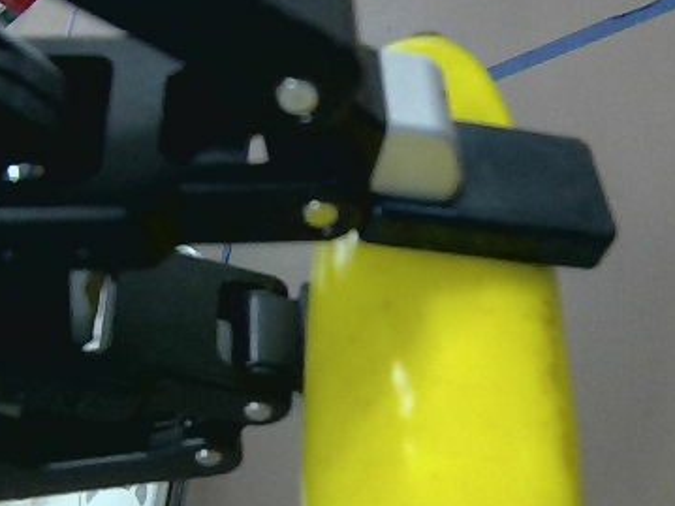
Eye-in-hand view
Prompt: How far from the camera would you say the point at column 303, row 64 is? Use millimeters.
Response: 109mm

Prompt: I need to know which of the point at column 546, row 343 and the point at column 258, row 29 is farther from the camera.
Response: the point at column 546, row 343

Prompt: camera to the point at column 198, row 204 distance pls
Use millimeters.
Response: 127mm

